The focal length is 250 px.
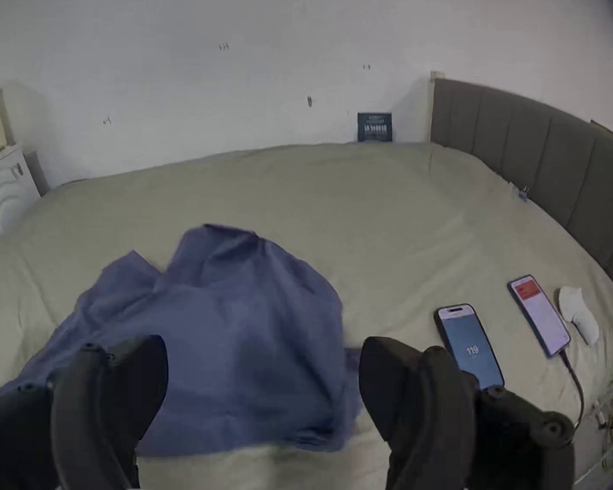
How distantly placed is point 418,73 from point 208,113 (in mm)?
1012

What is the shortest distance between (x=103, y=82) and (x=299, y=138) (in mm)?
999

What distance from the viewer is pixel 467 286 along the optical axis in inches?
14.52

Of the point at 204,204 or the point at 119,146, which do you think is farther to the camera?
the point at 119,146

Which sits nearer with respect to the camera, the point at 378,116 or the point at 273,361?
the point at 273,361

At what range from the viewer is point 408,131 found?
3.601 ft

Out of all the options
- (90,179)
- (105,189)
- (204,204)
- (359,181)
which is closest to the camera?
(204,204)

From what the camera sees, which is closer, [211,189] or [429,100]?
[211,189]

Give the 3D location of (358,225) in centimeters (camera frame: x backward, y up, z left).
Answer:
(-50.5, 4.0, -10.8)

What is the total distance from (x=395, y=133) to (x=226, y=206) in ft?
3.093

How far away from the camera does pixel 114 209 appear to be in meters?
0.589

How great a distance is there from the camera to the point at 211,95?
2.831 ft

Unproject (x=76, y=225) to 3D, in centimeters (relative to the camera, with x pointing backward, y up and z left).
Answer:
(-52.0, 4.7, 69.2)

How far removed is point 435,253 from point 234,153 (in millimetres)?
853

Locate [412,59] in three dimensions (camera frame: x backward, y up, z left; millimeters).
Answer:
(-878, 842, -540)

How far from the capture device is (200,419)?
20.7 centimetres

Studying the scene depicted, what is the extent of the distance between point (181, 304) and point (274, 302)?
0.427ft

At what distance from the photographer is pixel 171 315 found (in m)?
0.290

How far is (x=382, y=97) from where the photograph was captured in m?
0.985

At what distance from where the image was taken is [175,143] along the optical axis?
0.953m

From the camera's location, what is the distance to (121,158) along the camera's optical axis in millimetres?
930

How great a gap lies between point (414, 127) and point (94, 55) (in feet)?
5.284

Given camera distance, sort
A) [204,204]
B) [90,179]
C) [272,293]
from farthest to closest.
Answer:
1. [90,179]
2. [204,204]
3. [272,293]
